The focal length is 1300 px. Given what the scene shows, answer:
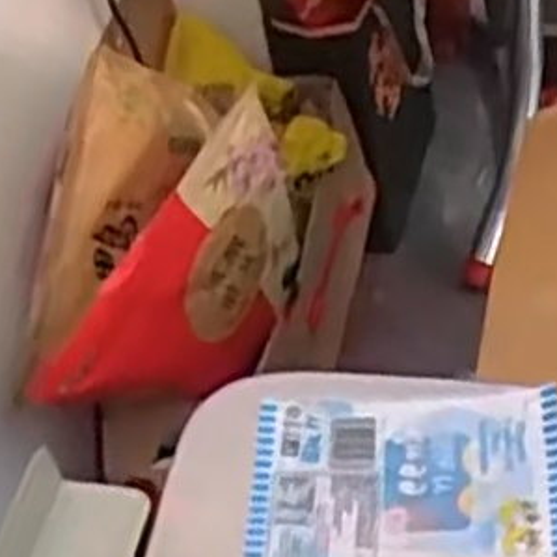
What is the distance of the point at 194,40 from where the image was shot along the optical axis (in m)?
1.22

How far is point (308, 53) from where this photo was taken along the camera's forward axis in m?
1.31

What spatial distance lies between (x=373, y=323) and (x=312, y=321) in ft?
0.42

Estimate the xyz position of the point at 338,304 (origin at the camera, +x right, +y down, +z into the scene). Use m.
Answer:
(0.060, 0.026, 1.306)

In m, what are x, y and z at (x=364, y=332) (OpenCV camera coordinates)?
(0.090, 0.057, 1.358)

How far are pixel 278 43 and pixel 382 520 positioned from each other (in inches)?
36.89

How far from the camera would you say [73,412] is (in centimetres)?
88.2

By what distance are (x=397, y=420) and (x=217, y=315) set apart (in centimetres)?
51.9

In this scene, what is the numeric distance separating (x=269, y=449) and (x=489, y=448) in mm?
74

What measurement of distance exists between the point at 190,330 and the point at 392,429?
1.568ft

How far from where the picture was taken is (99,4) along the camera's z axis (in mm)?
1034

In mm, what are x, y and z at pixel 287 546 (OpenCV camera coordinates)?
(3, 86, 417)

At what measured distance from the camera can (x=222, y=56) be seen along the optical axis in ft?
4.04

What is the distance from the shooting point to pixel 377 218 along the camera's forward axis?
4.590 feet

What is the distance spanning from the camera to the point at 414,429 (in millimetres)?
441

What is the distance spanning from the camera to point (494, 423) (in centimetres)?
43.3

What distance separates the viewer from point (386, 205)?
1416 mm

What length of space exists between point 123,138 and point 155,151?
4.9 centimetres
